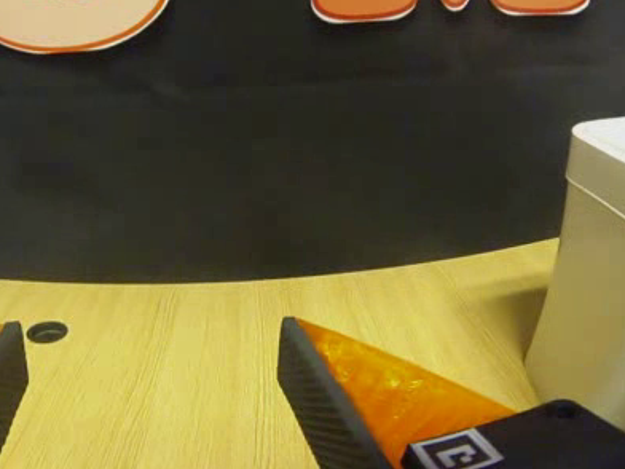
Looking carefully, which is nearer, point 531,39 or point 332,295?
point 531,39

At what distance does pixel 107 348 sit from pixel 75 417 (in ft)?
0.226

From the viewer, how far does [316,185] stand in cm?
34.2

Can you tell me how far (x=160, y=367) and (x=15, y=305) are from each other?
14.3cm

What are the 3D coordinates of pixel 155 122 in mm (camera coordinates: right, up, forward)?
(-97, 79, 298)

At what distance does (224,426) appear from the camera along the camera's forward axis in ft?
0.887

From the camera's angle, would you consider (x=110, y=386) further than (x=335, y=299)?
No

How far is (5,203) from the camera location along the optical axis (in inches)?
12.74

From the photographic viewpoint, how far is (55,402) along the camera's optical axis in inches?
10.64

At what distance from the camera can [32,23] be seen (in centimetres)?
24.6

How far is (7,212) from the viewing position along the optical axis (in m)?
0.329

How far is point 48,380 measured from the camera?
0.286 meters

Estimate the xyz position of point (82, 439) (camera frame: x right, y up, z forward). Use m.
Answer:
(-0.114, -0.139, 0.248)

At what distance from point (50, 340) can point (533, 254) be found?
0.381 meters

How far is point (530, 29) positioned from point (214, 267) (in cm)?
29.1

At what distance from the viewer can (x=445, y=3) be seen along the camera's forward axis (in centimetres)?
26.9

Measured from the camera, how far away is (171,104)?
29.1cm

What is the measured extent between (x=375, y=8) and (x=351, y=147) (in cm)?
10.0

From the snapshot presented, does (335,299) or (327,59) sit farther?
(335,299)

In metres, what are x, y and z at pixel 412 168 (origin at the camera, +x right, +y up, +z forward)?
(0.068, 0.047, 0.340)

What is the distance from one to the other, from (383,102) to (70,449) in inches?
11.50
